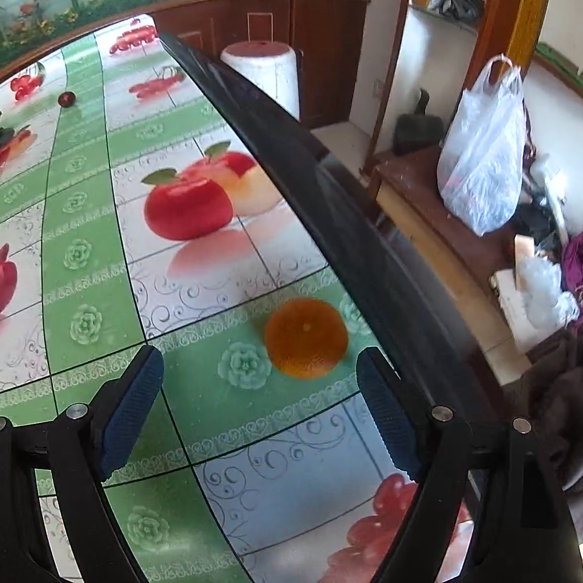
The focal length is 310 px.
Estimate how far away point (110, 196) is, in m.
0.18
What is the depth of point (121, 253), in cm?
16.1
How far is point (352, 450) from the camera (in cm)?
10.4
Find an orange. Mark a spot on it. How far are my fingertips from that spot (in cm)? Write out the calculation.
Where the fingertips would meet: at (259, 352), depth ≈ 12.9 cm
Orange: at (304, 332), depth ≈ 10.7 cm
Forward = object depth − fingertip depth = 10.7 − 12.9 = -2.2 cm
Right of the fingertips ≈ 1.6 cm
Down from the fingertips ≈ -1.4 cm
Straight-line distance = √(forward² + right² + down²) = √((-2.2)² + 1.6² + (-1.4)²) = 3.1 cm
